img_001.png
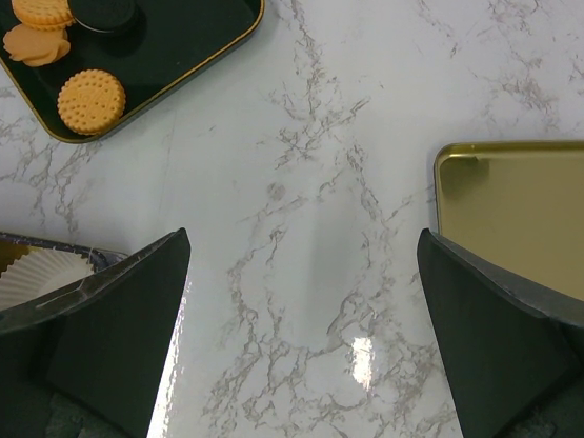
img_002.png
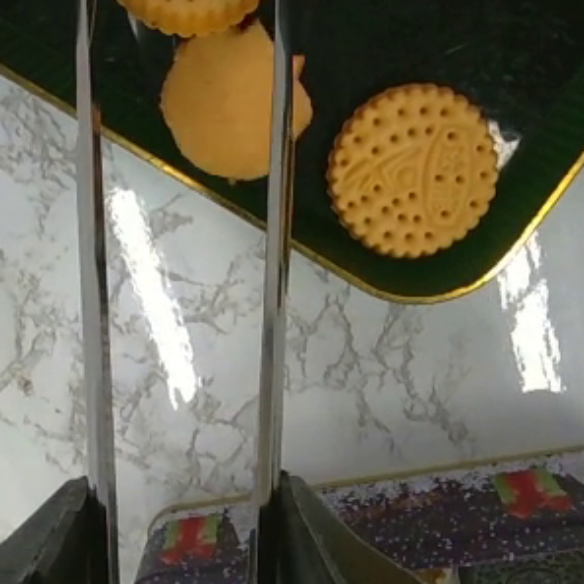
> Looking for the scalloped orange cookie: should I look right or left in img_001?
left
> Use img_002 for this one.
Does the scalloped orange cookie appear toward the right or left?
right
